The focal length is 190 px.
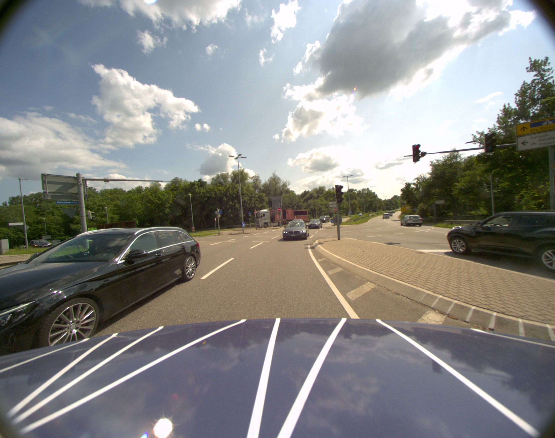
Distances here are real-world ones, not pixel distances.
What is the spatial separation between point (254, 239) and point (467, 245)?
14149 mm

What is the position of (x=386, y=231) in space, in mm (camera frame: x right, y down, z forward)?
(10756, 1059, 19394)

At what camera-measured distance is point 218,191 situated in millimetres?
47342

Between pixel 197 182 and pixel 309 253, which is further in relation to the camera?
pixel 197 182

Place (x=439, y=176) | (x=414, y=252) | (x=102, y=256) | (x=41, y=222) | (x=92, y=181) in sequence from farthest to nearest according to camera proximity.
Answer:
(x=41, y=222) → (x=439, y=176) → (x=92, y=181) → (x=414, y=252) → (x=102, y=256)

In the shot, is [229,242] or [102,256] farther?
[229,242]

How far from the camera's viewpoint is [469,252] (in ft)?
22.5

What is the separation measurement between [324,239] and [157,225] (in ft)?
143

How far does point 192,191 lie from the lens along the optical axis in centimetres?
4697

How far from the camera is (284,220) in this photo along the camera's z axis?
143 feet

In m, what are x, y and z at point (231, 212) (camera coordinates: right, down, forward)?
(-11.58, -2.04, 48.44)

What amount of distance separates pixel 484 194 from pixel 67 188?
38050mm

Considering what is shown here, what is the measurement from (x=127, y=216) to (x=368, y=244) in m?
56.6

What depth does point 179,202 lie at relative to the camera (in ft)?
153

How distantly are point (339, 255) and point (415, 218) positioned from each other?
22206mm

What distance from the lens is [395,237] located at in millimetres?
14164

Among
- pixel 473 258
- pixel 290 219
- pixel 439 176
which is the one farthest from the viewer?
pixel 290 219

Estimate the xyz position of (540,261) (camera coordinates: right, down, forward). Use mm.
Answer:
(6649, 1009, 4944)

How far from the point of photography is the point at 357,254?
8014mm

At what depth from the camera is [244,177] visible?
67.7 metres

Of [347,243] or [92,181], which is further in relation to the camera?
[92,181]

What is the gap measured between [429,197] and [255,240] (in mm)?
32527

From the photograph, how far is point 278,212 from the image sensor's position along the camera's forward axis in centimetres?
4146
